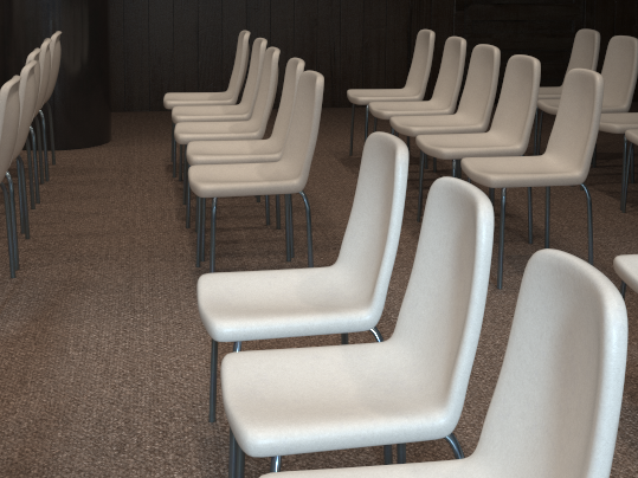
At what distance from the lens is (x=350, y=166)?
6890 mm

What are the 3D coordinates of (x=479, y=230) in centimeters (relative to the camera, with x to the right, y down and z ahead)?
(33, -2, 212)

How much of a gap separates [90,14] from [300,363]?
211 inches

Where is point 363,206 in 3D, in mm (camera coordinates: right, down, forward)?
(131, -96, 3033)

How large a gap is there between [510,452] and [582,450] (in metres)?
0.26

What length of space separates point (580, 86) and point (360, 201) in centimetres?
197

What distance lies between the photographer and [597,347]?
1641 millimetres

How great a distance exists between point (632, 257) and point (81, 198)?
360 cm

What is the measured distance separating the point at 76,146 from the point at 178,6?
6.92 ft

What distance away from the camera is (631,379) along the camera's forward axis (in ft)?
11.7

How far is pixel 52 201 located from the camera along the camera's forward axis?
5883 millimetres

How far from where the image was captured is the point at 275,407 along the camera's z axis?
2.23m

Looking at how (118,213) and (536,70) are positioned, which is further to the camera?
(118,213)

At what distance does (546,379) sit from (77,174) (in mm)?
5155

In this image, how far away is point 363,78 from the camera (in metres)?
9.40

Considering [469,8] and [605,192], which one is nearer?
[605,192]

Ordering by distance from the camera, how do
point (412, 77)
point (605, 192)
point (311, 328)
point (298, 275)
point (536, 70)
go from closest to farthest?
1. point (311, 328)
2. point (298, 275)
3. point (536, 70)
4. point (605, 192)
5. point (412, 77)

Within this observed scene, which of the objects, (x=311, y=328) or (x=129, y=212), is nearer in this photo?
(x=311, y=328)

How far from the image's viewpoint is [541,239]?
17.0ft

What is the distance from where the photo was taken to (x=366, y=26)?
9.27 metres

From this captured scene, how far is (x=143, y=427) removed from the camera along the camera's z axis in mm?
3195

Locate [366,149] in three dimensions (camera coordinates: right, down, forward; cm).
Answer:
(14, -26, 300)

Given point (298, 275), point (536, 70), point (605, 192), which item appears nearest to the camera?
point (298, 275)
